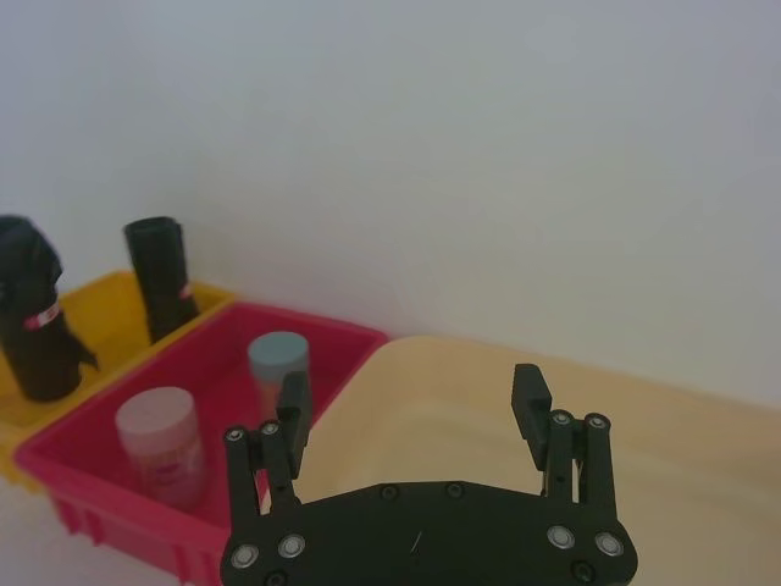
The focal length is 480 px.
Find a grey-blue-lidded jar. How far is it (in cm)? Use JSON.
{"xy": [277, 354], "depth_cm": 39.1}
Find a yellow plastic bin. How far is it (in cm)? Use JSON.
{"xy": [104, 311], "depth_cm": 53.9}
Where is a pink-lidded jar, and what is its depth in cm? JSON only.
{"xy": [159, 430], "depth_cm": 31.1}
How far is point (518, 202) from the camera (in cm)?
37.2
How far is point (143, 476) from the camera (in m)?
0.32
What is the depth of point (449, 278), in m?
0.42
